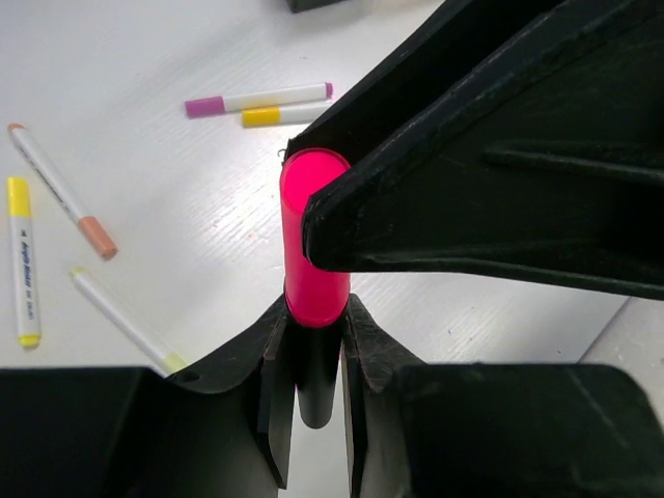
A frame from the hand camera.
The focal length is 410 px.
quick q: the point at (391, 282) farther from cam than the point at (439, 156)?
[a] Yes [b] No
=> [a] Yes
Depth check: which is nearer the camera, the point at (300, 73) or the point at (646, 27)?
[a] the point at (646, 27) [b] the point at (300, 73)
=> [a] the point at (646, 27)
Given the point at (10, 252) and the point at (470, 180), return the one closer to the camera.
[a] the point at (10, 252) [b] the point at (470, 180)
=> [b] the point at (470, 180)
Estimate how far from the lens the point at (469, 359) is.
[a] 13 inches [b] 24 inches
=> [a] 13 inches
